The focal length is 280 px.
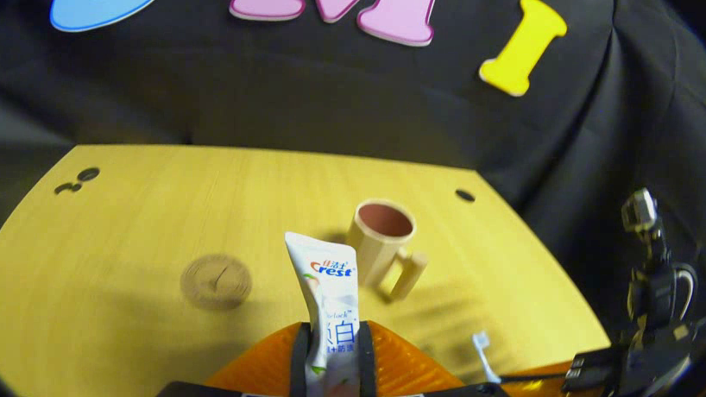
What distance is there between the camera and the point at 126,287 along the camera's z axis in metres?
0.237

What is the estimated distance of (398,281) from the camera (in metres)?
0.303

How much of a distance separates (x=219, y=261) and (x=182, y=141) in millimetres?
346

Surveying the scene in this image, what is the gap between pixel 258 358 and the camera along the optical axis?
0.089 metres

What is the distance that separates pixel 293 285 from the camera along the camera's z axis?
0.319 m

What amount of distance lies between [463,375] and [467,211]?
0.381m

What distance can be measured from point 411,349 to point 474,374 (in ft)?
0.859

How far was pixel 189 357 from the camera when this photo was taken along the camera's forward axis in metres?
0.202

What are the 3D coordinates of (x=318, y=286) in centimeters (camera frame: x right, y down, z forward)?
(-1.6, 4.8, 12.8)

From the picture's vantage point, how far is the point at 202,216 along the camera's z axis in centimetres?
37.3

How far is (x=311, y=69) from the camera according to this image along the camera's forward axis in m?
0.443

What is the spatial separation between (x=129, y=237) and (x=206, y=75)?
33.5cm

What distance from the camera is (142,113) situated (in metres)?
0.409

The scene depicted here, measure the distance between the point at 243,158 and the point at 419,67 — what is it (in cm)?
41.1

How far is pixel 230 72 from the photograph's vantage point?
1.334ft

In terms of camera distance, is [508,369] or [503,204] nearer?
[508,369]

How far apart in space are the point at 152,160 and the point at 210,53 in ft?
0.889

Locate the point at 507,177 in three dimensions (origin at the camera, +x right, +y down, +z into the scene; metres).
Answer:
(0.493, -0.078, 0.779)

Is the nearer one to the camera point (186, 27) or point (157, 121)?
point (186, 27)

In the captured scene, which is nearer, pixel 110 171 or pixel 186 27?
pixel 186 27

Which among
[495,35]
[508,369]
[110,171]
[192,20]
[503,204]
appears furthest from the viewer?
[503,204]

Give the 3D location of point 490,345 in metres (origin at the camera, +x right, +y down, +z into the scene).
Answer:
(0.195, 0.227, 0.297)

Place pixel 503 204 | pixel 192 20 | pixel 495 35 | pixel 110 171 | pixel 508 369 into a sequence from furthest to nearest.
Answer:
pixel 503 204, pixel 495 35, pixel 110 171, pixel 192 20, pixel 508 369
